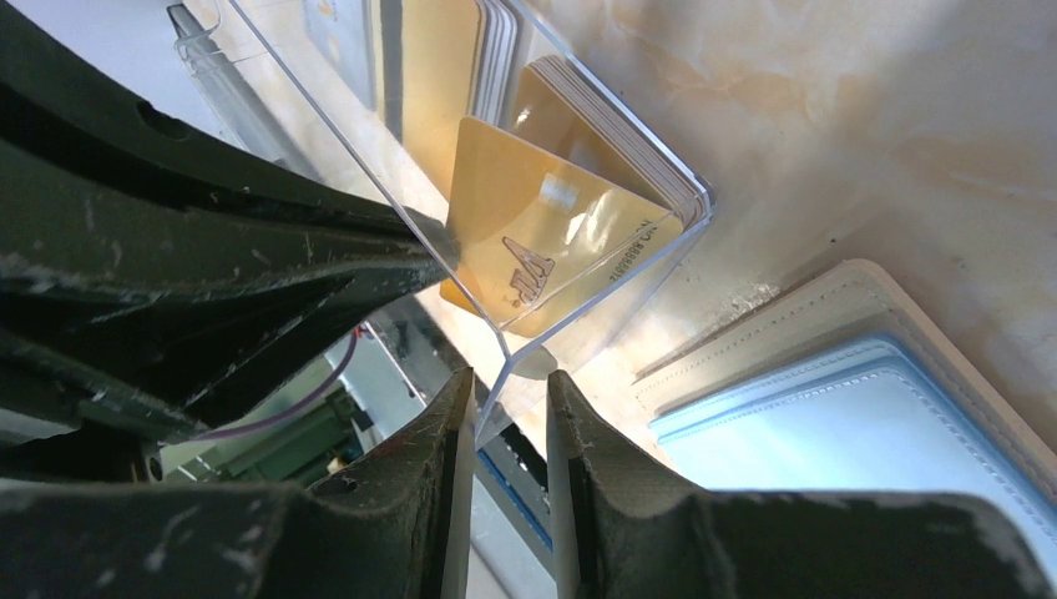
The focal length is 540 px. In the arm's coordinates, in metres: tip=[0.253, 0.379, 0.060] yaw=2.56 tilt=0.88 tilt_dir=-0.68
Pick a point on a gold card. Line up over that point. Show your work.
Gold card: pixel (541, 219)
Going straight down, the gripper lands at: (605, 316)
Error right in the picture ≈ -0.012 m
Error up in the picture ≈ 0.038 m
Picture right, in the arm's axes = (cos(yaw), sin(yaw)) = (cos(2.56), sin(2.56)) = (-0.836, 0.549)
Picture up, in the arm's axes = (-sin(yaw), cos(yaw)) = (-0.549, -0.836)
Move = error right × picture right + error up × picture up = -0.012 × (-0.836, 0.549) + 0.038 × (-0.549, -0.836) = (-0.011, -0.038) m
New position = tip + move = (0.253, 0.379) + (-0.011, -0.038) = (0.242, 0.341) m
Length of the move = √((-0.011)² + (-0.038)²) = 0.040 m
Lined up already (within 0.02 m)? 0.040 ≥ 0.02, so no
